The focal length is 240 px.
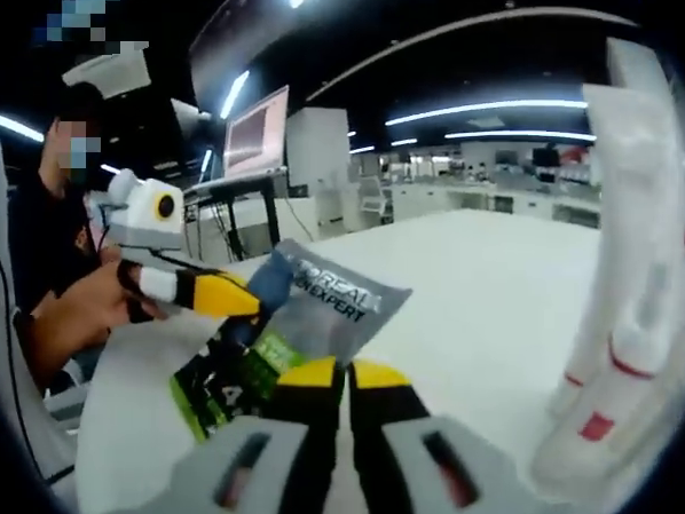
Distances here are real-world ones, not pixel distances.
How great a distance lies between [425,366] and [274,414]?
0.146 m

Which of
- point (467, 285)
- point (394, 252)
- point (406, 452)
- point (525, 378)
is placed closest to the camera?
point (406, 452)

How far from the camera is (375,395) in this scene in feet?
0.271

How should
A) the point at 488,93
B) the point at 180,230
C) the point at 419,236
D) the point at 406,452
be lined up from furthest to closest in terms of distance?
the point at 488,93 → the point at 419,236 → the point at 180,230 → the point at 406,452

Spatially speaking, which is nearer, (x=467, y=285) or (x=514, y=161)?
(x=467, y=285)

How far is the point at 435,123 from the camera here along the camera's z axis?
450.2cm

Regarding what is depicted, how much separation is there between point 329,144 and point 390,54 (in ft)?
7.240

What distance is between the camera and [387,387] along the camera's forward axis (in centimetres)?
8.8

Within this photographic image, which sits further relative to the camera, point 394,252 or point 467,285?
point 394,252

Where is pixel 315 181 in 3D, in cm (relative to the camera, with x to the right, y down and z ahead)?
(-50.9, -142.8, 437.8)

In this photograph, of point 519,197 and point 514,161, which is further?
point 514,161

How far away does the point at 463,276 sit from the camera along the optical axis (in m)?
0.333

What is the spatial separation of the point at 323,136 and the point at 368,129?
5.304 ft

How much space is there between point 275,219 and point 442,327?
0.688 metres

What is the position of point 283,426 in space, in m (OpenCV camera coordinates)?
(-0.018, 0.052, 0.059)

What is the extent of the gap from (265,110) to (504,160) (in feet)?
16.510

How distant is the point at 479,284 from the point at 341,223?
4300mm

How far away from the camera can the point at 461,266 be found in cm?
37.1

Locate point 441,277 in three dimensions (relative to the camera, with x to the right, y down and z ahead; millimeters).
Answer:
(147, 31, 336)

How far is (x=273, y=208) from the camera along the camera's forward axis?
2.549ft

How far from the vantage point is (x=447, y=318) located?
235mm

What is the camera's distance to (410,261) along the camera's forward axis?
0.410m

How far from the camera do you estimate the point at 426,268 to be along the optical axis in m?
0.376
